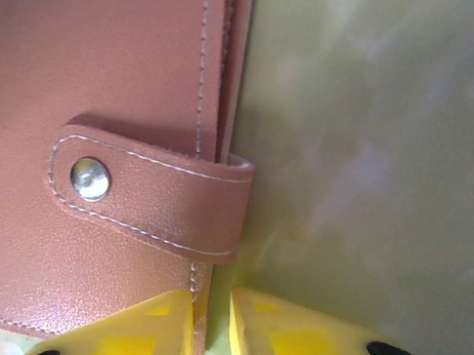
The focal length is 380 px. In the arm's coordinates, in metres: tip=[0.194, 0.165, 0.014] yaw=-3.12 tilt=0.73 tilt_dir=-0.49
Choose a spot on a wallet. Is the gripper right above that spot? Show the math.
Wallet: at (95, 38)
Going straight down, the gripper lands at: (221, 299)
Error right in the image ≈ -0.014 m
Error up in the image ≈ 0.063 m
Image right, in the arm's axes = (cos(yaw), sin(yaw)) = (cos(-3.12), sin(-3.12)) = (-1.000, -0.022)
Image up, in the arm's axes = (-sin(yaw), cos(yaw)) = (0.022, -1.000)
Move = error right * image right + error up * image up = -0.014 * (-1.000, -0.022) + 0.063 * (0.022, -1.000) = (0.015, -0.063) m
Goal = tip + move = (0.194, 0.165) + (0.015, -0.063) = (0.209, 0.102) m
Length of the move = sqrt(0.015^2 + (-0.063)^2) = 0.065 m
Lined up (within 0.02 m)? 0.065 >= 0.02, so no
